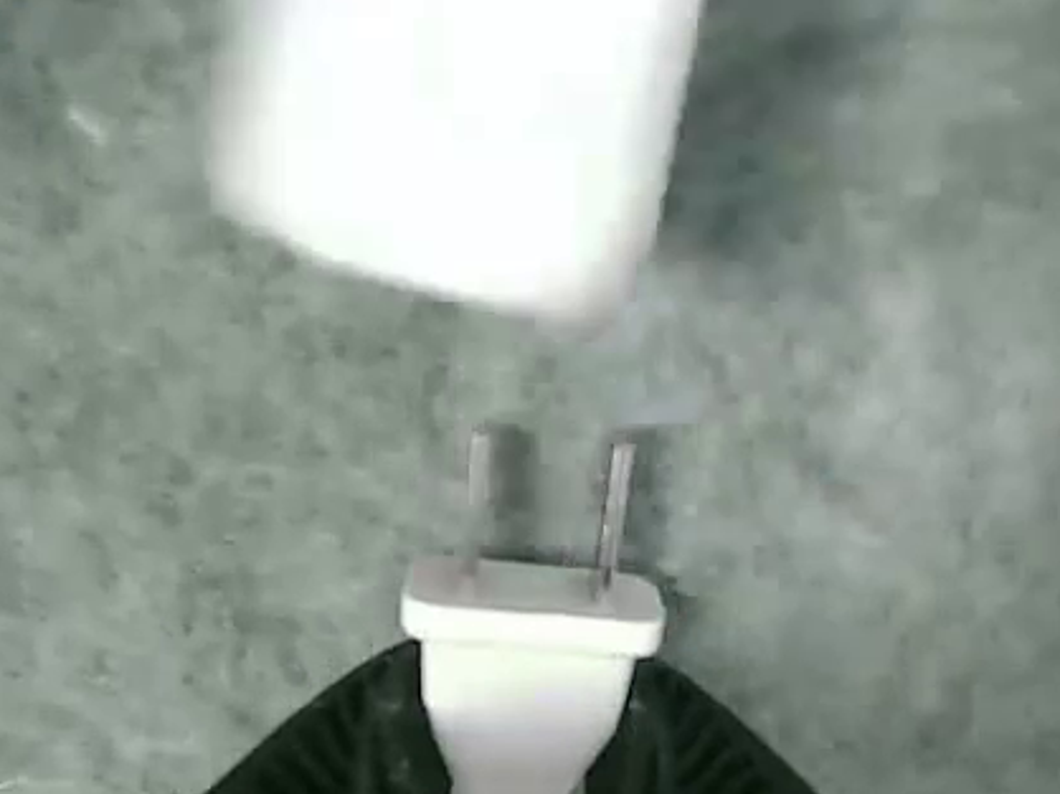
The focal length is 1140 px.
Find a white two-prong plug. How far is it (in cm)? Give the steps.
Position in the image: (533, 645)
Edges: (425, 702), (632, 665)
Size in pixels = √((632 − 425)² + (702 − 665)²) = 210 px
Actual size ≈ 2.0 cm
Depth = focal length × actual size ÷ size in pixels = 1140 × 2.0 ÷ 210 = 10.9 cm
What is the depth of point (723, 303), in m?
0.102
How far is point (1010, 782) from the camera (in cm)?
12.7
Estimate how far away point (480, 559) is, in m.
0.113
